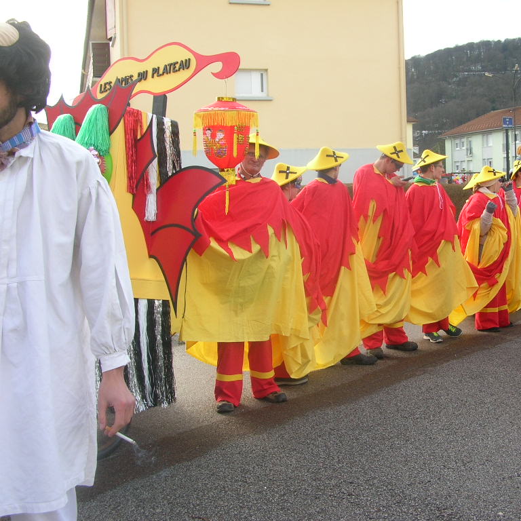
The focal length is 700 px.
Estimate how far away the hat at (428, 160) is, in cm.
652.0
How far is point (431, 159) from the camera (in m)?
6.450
